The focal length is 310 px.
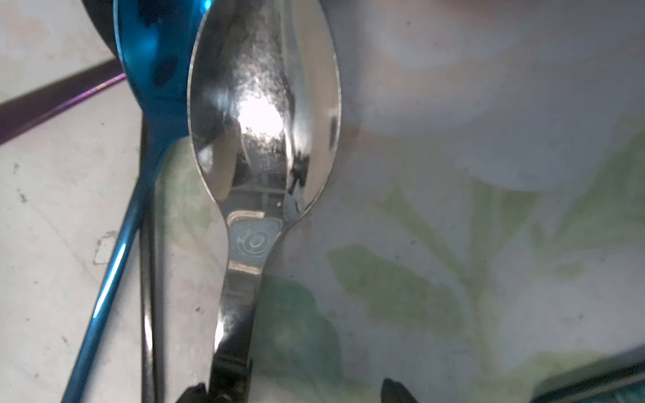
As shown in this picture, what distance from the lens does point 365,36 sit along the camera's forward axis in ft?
0.311

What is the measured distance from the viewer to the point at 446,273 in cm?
10.2

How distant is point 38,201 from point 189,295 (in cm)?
5.8

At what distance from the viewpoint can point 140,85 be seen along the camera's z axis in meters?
0.075

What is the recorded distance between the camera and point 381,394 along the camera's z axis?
0.341 feet

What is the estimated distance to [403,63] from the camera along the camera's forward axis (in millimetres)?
96

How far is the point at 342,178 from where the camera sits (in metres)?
0.098

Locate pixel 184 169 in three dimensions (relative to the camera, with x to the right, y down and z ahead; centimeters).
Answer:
(-4.4, -0.9, 9.5)

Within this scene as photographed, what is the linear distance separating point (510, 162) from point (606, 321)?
0.055 meters

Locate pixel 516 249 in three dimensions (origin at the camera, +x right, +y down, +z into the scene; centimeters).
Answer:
(5.7, 1.4, 10.3)

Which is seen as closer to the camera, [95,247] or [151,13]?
[151,13]

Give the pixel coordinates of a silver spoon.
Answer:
[262, 88]

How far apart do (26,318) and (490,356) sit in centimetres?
15.6

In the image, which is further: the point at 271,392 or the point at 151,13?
the point at 271,392

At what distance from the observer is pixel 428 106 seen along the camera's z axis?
0.320ft

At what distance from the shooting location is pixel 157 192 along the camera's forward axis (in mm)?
95

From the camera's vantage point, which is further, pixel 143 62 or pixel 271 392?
pixel 271 392
